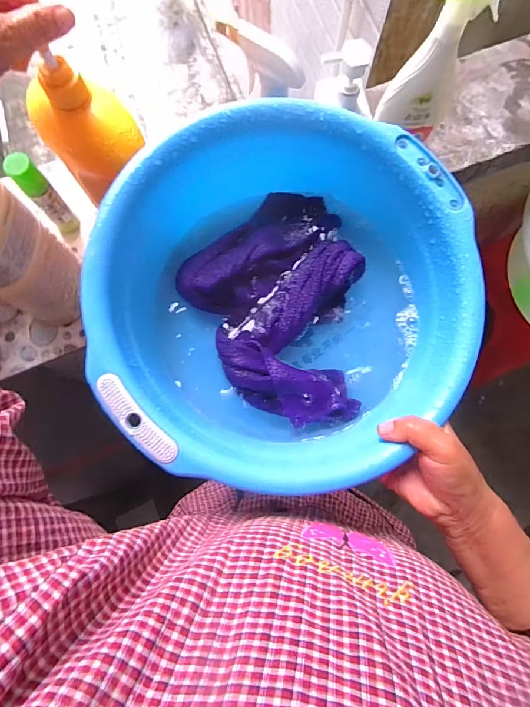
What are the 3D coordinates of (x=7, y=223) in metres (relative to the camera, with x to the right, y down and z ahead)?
(-0.255, -0.128, 0.389)

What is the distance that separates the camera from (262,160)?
38.2 cm

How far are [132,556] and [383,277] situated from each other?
0.345 metres

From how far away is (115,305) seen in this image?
319 mm

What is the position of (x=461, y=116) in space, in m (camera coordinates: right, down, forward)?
(0.323, -0.388, 0.629)

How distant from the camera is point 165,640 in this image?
0.188 metres

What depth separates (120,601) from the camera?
213mm

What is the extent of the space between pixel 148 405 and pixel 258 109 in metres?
0.266

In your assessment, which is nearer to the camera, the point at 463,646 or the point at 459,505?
the point at 463,646

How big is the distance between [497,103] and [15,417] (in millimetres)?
804

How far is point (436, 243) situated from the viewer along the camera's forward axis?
1.150 ft

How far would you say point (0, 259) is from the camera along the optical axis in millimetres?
389

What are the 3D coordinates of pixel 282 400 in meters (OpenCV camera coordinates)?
(0.018, 0.047, 0.376)

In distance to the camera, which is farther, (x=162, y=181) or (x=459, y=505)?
(x=162, y=181)

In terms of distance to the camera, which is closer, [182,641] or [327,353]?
[182,641]

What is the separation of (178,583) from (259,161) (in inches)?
14.36

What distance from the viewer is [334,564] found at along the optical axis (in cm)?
24.3

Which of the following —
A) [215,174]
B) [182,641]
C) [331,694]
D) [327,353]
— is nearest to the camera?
[331,694]

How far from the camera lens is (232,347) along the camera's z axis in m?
0.370

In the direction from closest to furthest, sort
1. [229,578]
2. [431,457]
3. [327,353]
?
1. [229,578]
2. [431,457]
3. [327,353]

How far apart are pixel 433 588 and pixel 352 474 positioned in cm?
9.3

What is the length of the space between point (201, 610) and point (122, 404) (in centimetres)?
15.4

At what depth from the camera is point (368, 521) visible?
0.483m
